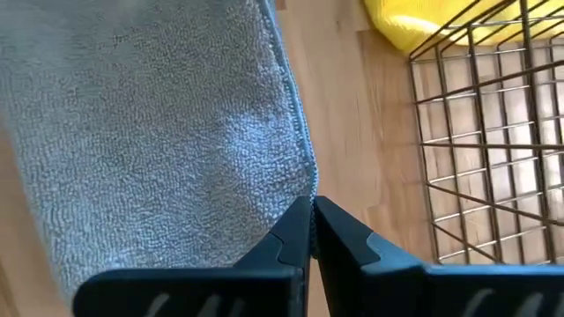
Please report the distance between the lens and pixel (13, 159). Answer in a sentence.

Seen from the camera, pixel (13, 159) lies at a depth of 146 mm.

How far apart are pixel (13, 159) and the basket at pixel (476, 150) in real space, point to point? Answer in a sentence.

The vector from pixel (13, 159) to the basket at pixel (476, 150) has a length of 293 mm.

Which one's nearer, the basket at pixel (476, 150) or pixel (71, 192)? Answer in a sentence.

Looking at the basket at pixel (476, 150) and pixel (71, 192), the camera sits closer to pixel (71, 192).

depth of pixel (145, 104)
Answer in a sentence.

Along the camera's viewing axis, pixel (145, 104) is 156 mm out.

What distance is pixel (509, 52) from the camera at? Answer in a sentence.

The distance between the lens and pixel (509, 52) is 221 mm.

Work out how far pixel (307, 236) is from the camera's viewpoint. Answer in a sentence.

In camera coordinates, pixel (307, 236) has a depth of 73 mm.

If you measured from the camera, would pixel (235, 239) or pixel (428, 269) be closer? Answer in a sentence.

Pixel (235, 239) and pixel (428, 269) differ in depth, and the closer of them is pixel (428, 269).

